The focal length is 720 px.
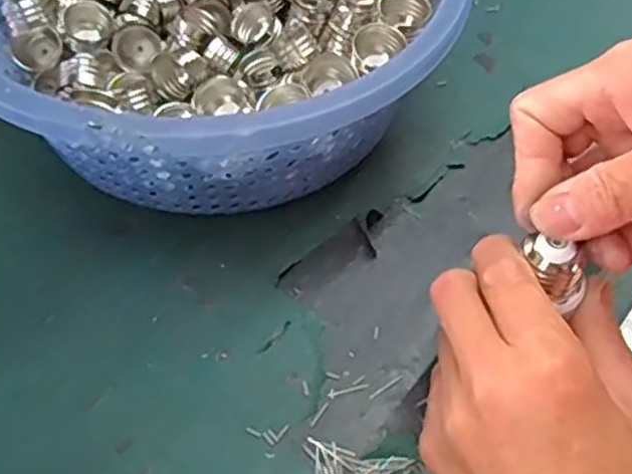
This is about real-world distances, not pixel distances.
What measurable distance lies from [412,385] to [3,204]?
24.8 centimetres

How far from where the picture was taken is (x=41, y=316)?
37.3cm

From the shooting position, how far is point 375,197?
0.407 metres

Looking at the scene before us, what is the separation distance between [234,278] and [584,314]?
0.176 metres

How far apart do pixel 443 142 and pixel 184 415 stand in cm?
21.6

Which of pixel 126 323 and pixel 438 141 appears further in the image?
pixel 438 141

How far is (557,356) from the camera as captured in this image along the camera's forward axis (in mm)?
237

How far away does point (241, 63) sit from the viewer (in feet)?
1.318

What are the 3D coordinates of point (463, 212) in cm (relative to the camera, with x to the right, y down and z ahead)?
(8.3, -1.4, 39.8)

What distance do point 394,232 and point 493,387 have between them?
0.517 feet

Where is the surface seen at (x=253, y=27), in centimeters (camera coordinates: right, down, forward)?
(-3.7, -12.5, 42.4)

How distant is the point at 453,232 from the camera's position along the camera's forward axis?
0.390 m

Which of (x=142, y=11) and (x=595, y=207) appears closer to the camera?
(x=595, y=207)

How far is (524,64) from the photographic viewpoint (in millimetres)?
478

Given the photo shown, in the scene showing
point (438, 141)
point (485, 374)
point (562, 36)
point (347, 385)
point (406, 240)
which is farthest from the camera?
point (562, 36)

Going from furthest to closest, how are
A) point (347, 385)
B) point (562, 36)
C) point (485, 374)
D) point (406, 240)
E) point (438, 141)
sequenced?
point (562, 36) → point (438, 141) → point (406, 240) → point (347, 385) → point (485, 374)

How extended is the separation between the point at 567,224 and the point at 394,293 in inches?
4.72

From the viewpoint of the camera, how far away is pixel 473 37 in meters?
0.488

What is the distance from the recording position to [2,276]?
15.35 inches

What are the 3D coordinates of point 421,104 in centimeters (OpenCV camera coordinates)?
(6.8, -8.4, 44.8)

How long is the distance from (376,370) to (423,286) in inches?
2.06

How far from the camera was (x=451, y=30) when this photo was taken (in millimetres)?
335

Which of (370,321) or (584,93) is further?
(370,321)
